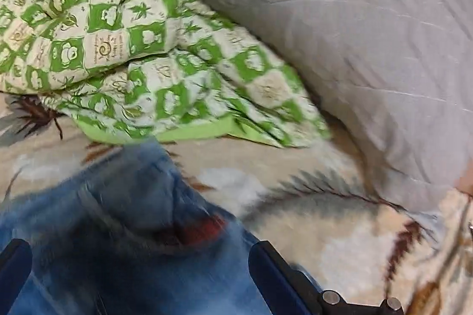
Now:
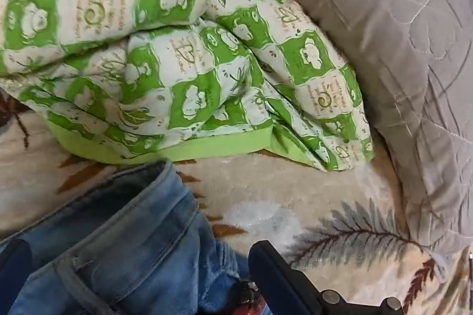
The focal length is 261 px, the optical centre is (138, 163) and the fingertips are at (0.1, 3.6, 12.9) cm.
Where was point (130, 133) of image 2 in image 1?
[131, 125]
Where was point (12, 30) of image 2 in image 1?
[55, 59]
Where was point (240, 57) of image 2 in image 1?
[202, 71]
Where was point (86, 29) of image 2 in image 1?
[100, 58]
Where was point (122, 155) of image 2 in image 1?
[125, 139]
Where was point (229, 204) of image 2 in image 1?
[201, 170]
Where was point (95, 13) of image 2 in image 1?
[105, 48]
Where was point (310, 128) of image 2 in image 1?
[266, 117]
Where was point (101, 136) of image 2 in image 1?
[111, 128]
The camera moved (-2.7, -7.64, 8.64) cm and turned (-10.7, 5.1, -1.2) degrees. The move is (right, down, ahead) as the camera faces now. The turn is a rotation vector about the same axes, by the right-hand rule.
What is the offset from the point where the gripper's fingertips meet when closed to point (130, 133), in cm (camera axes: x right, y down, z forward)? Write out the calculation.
Match in image 1: (131, 125)
Lens distortion: small
Without the rotation = (131, 125) rotated by (10.7, -5.1, 1.2) degrees = (108, 72)
Parallax in y = 72 - 133 = -61 px
Pixels from centre = 72 - 163 = -91 px
Depth = (focal length * move down - pixels from centre * move ahead) / parallax = (261 * (-7.64) - (-91) * 8.64) / (-61) = (-1994.04 - (-786.24)) / (-61) = -1207.8 / (-61) = 19.8 cm
Right of the camera = (x - centre x) * depth / focal length = (130 - 138) * 19.8 / 261 = -0.6 cm
Down from the camera = (y - centre y) * depth / focal length = (133 - 163) * 19.8 / 261 = -2.3 cm
Offset = (right, down, depth) - fingertips = (-0.6, -2.3, 19.8) - (0.1, 3.6, 12.9) = (-0.7, -5.9, 6.9) cm
If I closed now, would that point be between the fingertips? no
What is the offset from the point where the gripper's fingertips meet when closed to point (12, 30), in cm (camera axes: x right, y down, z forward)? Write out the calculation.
Match in image 1: (55, 59)
Lens distortion: too large to triangulate
Depth by eye ≈ 15.3 cm
Right of the camera ≈ -9.0 cm
Down from the camera ≈ -9.5 cm
Offset = (right, down, depth) - fingertips = (-9.0, -9.5, 15.3) - (0.1, 3.6, 12.9) = (-9.1, -13.1, 2.4) cm
If I closed now, would that point be between the fingertips? no
